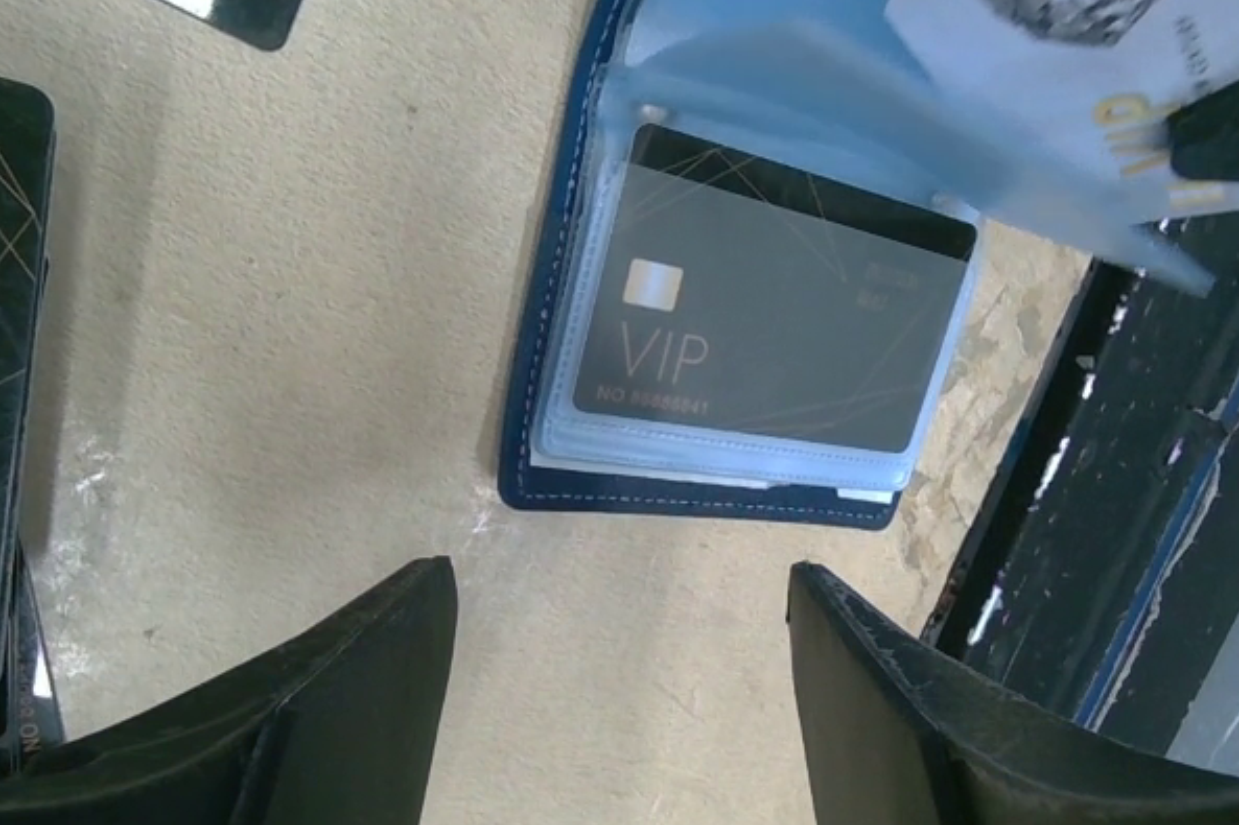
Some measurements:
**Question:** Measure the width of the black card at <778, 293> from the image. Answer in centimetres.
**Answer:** About 5.3 centimetres

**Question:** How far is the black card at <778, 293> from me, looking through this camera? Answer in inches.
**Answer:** About 7.1 inches

